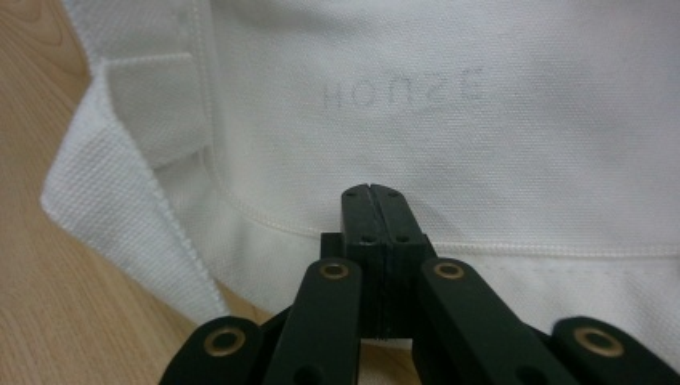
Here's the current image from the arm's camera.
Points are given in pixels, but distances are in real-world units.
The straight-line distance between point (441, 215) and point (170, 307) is 3.5 inches.
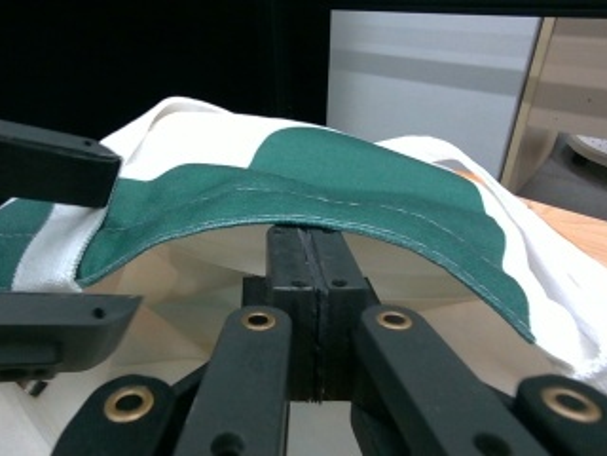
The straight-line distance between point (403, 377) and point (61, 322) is 2.3 inches.
